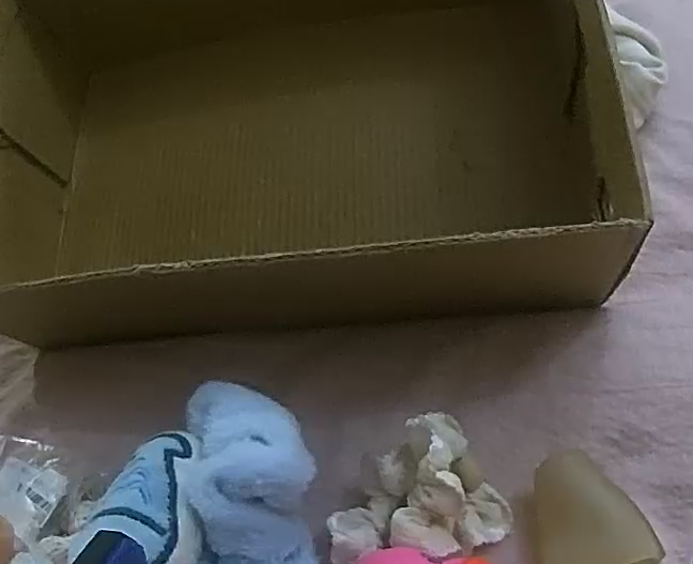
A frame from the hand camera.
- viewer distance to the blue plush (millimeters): 182
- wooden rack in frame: No.
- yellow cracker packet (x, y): Yellow cracker packet not visible.
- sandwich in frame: No.
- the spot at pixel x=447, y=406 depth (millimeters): 235
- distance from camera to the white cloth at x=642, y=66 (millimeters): 310
